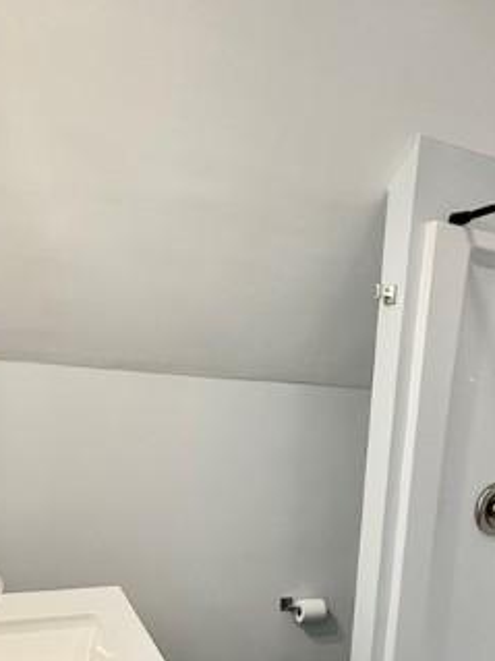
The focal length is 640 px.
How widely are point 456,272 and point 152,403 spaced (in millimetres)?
1163

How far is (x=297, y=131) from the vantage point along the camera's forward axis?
6.24ft

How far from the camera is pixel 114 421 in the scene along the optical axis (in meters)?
2.36

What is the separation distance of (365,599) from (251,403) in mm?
922

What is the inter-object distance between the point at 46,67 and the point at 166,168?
35 cm

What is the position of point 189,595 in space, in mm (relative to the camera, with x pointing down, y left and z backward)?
(1070, 240, -2398)

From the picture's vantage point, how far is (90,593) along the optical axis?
4.92 ft

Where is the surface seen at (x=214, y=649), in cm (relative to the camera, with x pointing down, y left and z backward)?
(132, 15, -241)

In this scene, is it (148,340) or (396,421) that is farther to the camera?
(148,340)

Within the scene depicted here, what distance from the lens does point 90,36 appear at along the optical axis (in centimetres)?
169

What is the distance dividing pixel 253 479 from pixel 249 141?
123 cm

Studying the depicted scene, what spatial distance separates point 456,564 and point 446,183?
1.15m

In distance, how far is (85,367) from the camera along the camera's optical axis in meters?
2.33

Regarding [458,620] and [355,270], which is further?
[355,270]

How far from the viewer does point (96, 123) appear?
1.83 meters

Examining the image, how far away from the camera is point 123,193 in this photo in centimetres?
196

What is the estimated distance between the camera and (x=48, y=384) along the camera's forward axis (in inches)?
90.2

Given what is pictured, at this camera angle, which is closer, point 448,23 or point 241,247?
point 448,23

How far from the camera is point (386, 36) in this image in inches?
68.8

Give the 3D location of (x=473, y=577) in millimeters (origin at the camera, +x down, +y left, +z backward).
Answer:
(819, -755, -1931)

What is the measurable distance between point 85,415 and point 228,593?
0.91 m
